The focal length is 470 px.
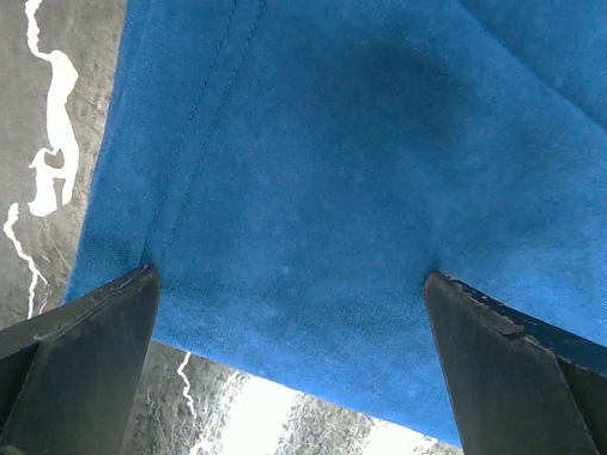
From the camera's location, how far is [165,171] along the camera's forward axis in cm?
13.4

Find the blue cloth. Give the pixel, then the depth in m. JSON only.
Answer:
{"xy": [368, 149], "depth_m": 0.132}

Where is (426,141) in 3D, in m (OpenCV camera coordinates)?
(0.034, -0.024, 0.131)

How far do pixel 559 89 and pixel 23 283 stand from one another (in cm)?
17.9

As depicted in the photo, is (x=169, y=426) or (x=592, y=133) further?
(x=169, y=426)

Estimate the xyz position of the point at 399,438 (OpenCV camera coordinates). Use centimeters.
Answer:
(3.8, 8.4, 18.7)

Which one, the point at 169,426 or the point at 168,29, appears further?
the point at 169,426

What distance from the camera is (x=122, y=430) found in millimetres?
123

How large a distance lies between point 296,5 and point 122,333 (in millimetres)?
95

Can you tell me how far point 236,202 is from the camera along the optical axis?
0.14 m

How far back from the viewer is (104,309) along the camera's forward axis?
0.358 feet

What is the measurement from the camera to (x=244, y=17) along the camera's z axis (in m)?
0.12

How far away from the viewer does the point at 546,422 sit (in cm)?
7.9

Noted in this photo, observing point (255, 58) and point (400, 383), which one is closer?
point (255, 58)

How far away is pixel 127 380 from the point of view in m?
0.12

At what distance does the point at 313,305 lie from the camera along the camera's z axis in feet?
0.50

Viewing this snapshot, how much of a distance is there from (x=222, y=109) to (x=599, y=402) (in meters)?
0.11

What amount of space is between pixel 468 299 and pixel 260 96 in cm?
7.6
